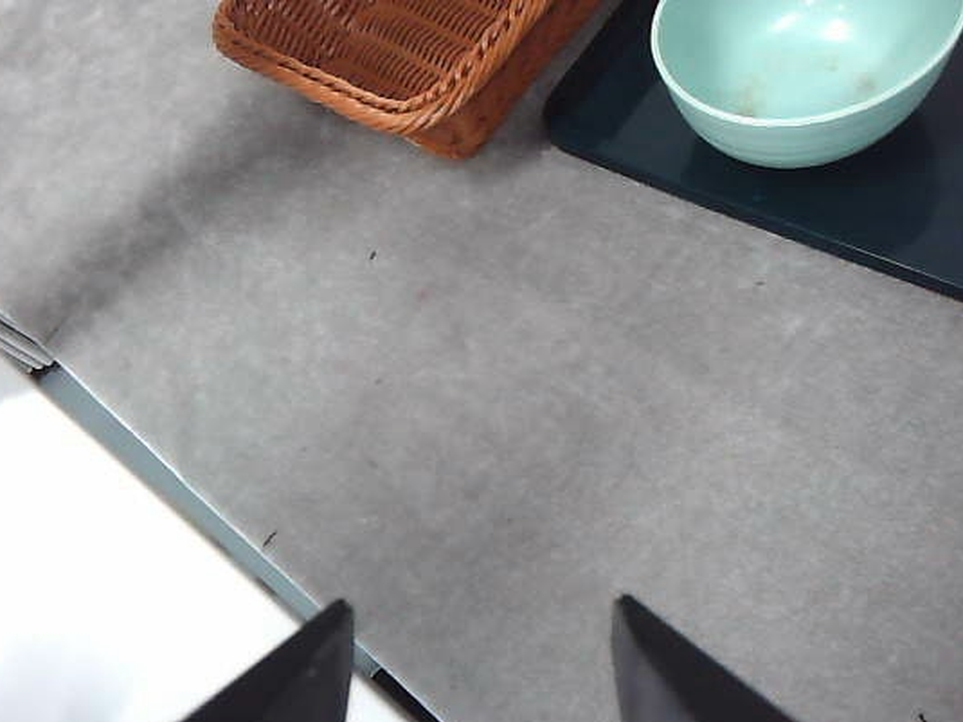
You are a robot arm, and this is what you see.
Operator: the 3d offset from hand to the bowl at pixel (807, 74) in hand frame
A) 15 cm left / 9 cm up / 31 cm forward B) 15 cm right / 9 cm up / 31 cm forward C) 15 cm left / 9 cm down / 31 cm forward D) 15 cm right / 9 cm down / 31 cm forward
Robot: B) 15 cm right / 9 cm up / 31 cm forward
